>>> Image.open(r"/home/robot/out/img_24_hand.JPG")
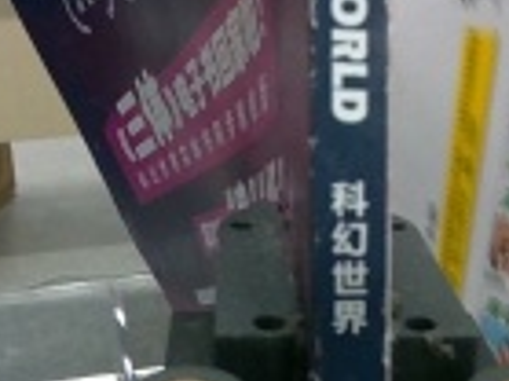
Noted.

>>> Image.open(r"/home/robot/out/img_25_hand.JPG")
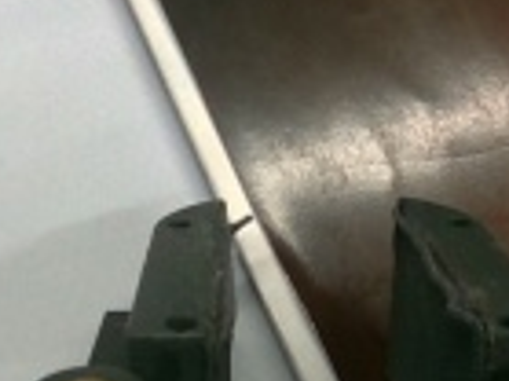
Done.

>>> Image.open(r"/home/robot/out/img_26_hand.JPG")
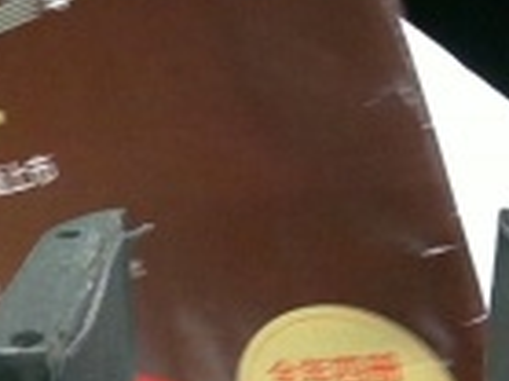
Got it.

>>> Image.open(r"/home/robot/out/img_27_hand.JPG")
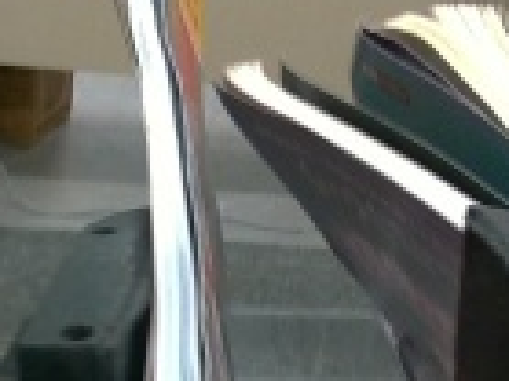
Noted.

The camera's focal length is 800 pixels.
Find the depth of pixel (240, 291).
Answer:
1575 mm
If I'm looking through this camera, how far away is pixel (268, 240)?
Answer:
1742 mm
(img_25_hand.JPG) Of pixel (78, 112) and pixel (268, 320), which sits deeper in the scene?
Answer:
Pixel (78, 112)
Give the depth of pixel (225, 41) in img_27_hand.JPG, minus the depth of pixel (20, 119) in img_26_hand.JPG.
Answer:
1377 mm
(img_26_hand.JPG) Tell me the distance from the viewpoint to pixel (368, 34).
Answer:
125 mm
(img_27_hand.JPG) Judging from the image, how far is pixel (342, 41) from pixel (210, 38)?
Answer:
261 mm
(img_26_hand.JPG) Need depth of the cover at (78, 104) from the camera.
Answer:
150 mm
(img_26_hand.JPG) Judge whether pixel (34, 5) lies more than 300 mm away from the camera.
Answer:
No
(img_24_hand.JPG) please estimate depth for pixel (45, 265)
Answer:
1721 mm
